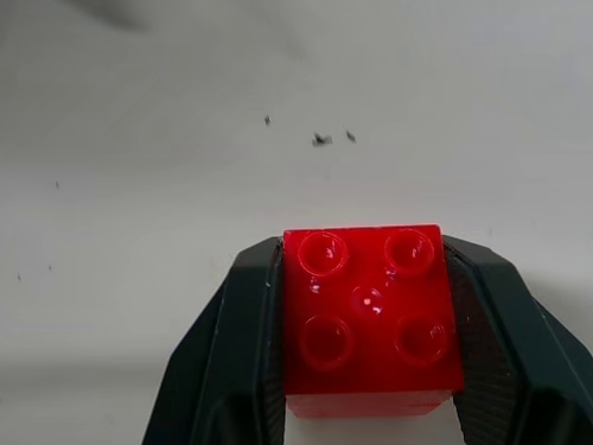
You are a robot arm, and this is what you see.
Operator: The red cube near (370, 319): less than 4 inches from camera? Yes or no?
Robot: Yes.
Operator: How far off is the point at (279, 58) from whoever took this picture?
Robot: 6.3 inches.
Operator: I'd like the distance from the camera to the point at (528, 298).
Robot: 2.7 inches.
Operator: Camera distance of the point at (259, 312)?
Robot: 2.7 inches.
